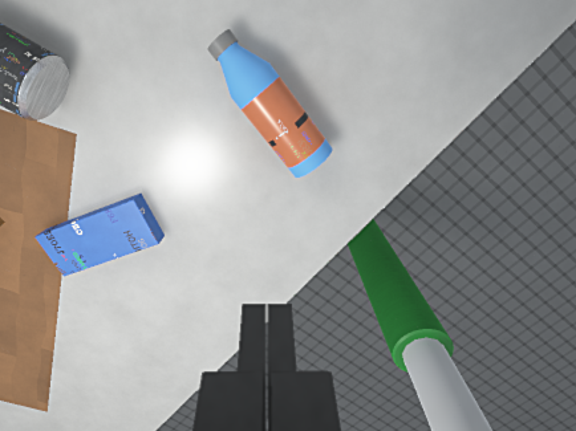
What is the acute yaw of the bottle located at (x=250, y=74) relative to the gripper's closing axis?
Roughly 51 degrees
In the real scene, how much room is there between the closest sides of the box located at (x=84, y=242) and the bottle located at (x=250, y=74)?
Roughly 173 mm
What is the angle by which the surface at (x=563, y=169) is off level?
Roughly 0 degrees
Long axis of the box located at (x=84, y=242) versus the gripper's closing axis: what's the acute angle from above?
Roughly 21 degrees
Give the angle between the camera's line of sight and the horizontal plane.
Roughly 66 degrees
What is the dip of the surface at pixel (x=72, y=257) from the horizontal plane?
Roughly 0 degrees
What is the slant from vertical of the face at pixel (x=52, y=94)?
Roughly 0 degrees
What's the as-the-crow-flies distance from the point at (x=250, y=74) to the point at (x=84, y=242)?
Roughly 302 mm
